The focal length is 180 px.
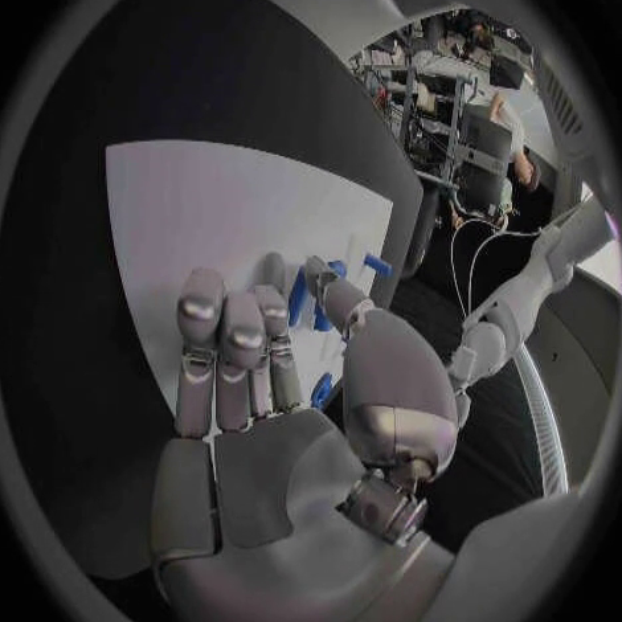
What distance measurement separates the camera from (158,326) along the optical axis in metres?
0.081

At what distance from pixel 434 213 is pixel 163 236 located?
1595 mm

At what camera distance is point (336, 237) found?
0.636 ft

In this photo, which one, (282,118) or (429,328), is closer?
(282,118)

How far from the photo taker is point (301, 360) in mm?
243

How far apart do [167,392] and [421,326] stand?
2173mm

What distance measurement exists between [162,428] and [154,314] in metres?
0.091

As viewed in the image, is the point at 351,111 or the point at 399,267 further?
the point at 399,267

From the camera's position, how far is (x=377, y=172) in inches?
8.58

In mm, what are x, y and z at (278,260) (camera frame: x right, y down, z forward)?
(-26, -33, 141)

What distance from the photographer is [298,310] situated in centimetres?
16.3

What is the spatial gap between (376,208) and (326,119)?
0.528 feet

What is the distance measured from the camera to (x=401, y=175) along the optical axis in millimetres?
296

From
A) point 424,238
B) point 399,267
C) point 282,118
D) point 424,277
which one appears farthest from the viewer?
point 424,277

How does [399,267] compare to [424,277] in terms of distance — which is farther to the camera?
[424,277]

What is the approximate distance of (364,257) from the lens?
27.3 centimetres

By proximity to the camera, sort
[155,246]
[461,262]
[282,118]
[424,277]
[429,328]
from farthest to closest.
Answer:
[424,277] > [461,262] > [429,328] > [282,118] > [155,246]

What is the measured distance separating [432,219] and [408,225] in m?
0.982

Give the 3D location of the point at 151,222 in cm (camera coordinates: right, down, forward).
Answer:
(-7.9, -3.5, 6.1)

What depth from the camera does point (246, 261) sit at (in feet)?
0.387

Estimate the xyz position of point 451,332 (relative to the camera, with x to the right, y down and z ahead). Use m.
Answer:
(1.739, 0.221, 1.782)

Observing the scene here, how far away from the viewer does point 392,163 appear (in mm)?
243

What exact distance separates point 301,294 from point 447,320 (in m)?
2.561
